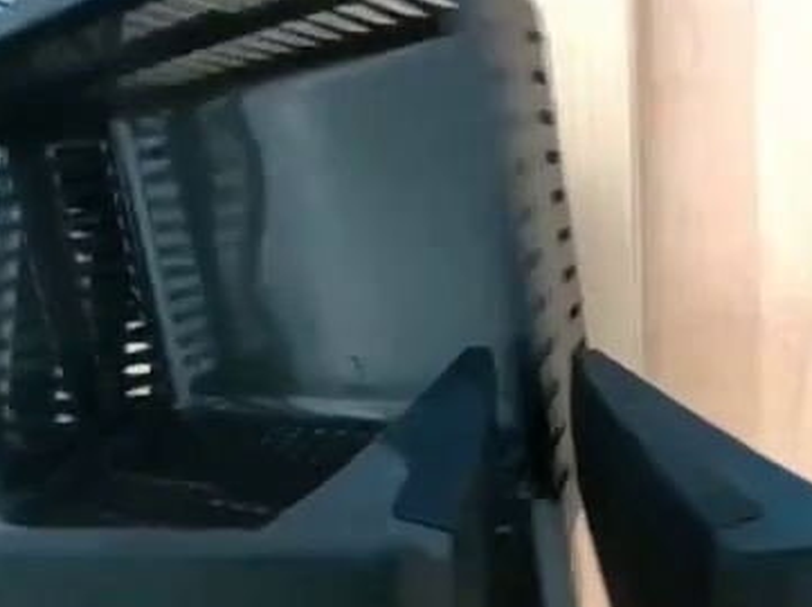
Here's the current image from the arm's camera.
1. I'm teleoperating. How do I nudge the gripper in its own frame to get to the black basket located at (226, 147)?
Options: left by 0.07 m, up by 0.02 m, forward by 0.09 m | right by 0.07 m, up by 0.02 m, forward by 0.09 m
left by 0.07 m, up by 0.02 m, forward by 0.09 m
